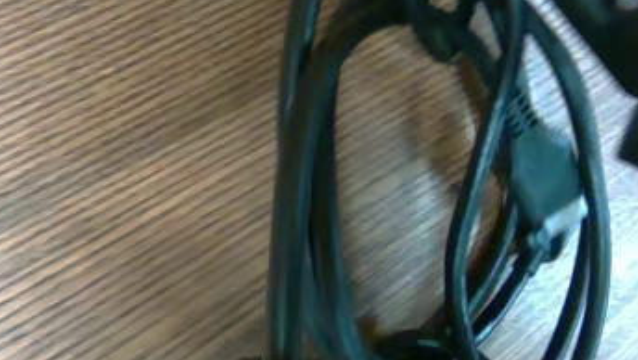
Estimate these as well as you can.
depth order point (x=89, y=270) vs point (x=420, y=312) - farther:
Point (x=420, y=312).
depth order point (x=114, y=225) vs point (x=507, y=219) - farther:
Point (x=507, y=219).
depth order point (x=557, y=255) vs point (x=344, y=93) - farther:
Point (x=557, y=255).
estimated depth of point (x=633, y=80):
127 mm.
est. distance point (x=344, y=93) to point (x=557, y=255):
88 mm.
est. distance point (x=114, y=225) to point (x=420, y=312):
95 mm.
